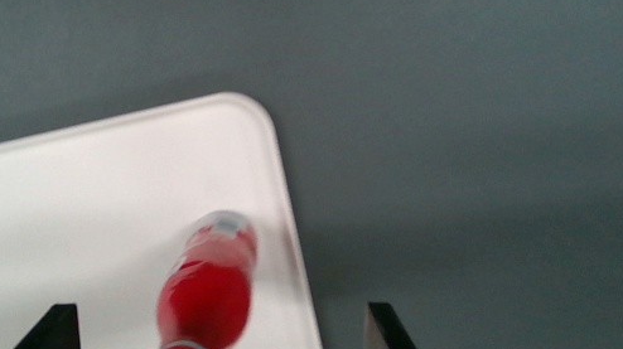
In camera coordinates, the bottle @ (202, 321) has a depth of 19.1cm.
In camera coordinates, the tray @ (15, 233) has a depth of 30.7cm.
Judging by the wrist camera, the tool tip reaches alignment with the bottle @ (202, 321) by moving down.
From the hand's current position, the tray @ (15, 233) is to the left.
The off-center distance of the bottle @ (202, 321) from the gripper centerline is 0.8cm left.
